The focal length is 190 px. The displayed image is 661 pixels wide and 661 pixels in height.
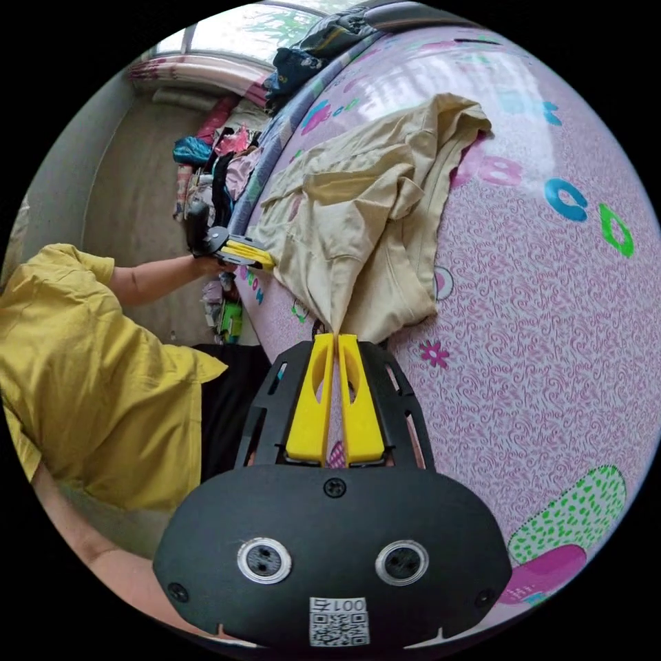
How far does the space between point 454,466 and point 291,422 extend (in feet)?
0.51

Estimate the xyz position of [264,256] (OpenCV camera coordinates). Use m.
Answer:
(-0.136, -0.159, 0.349)

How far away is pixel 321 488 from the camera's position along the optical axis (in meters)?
0.04

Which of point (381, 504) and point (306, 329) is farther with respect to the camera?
point (306, 329)

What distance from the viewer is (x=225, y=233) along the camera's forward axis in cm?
32.0

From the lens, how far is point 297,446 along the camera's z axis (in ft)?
0.20

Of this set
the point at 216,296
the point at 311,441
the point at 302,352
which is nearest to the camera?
the point at 311,441

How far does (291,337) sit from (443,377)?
0.25 m

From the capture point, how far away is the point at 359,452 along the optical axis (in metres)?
0.06

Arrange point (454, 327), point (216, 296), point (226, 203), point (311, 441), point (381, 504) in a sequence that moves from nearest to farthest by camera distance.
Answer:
point (381, 504) < point (311, 441) < point (454, 327) < point (226, 203) < point (216, 296)

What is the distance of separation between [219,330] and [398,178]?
3.15m

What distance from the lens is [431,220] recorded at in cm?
15.4

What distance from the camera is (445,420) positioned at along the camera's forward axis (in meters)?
0.14

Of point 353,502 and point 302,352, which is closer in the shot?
point 353,502

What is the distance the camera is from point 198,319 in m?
2.73

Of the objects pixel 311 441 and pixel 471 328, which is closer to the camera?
pixel 311 441

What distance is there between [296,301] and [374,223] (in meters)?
0.20

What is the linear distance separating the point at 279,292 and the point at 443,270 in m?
0.31

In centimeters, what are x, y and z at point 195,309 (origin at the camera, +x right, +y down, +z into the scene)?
(-218.2, -44.4, 260.2)

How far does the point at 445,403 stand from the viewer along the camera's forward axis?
0.468ft

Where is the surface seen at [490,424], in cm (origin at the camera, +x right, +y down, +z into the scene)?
(12.1, 6.7, 11.2)

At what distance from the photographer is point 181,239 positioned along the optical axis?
2.03 meters

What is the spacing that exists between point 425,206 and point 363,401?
19.5cm
